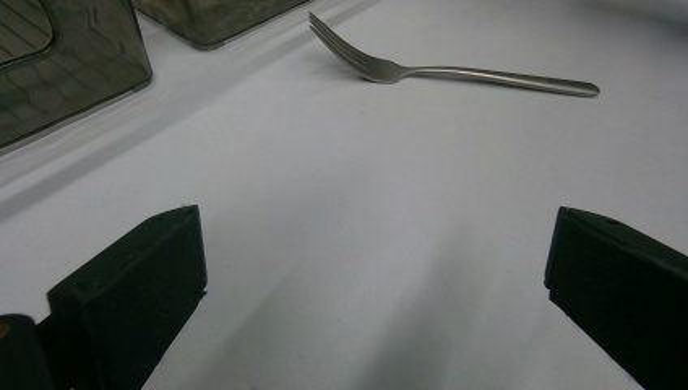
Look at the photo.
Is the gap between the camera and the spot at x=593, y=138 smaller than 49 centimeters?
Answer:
Yes
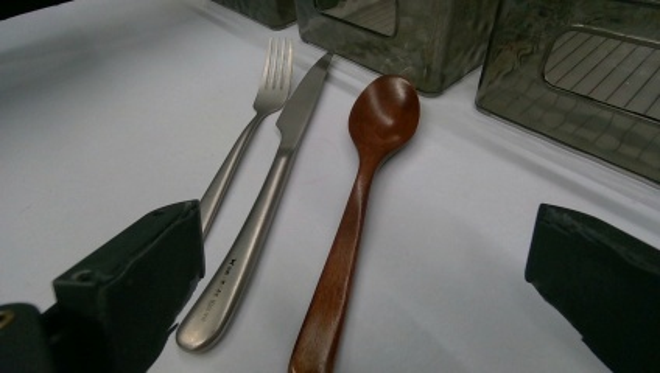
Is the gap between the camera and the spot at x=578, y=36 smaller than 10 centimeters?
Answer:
No
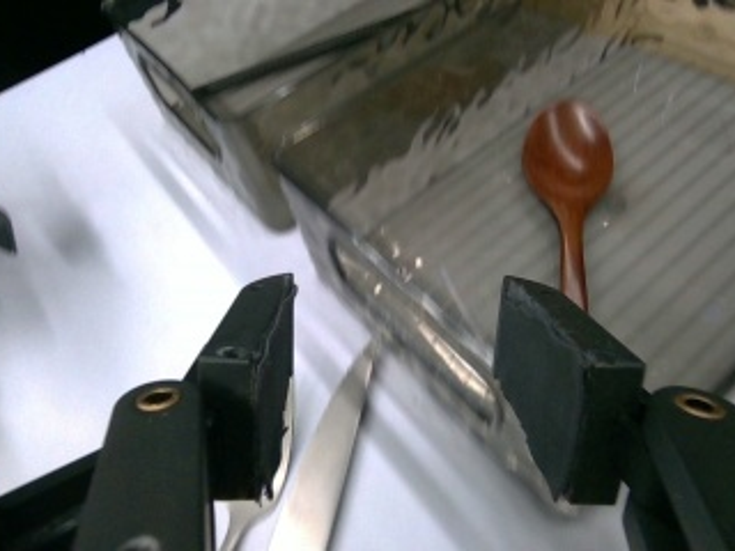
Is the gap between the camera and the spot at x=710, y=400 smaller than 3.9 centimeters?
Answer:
No
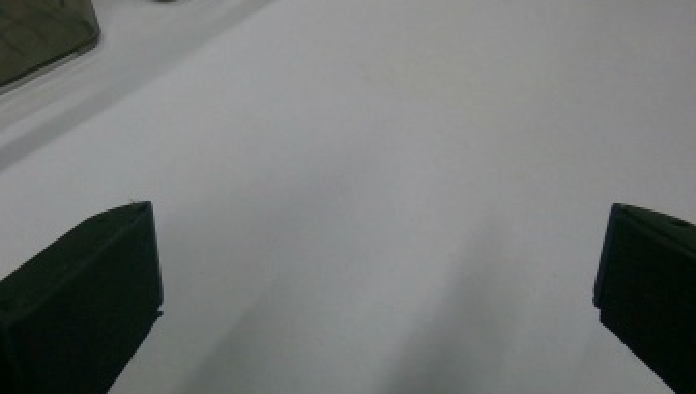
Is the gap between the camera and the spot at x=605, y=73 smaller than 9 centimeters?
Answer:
No
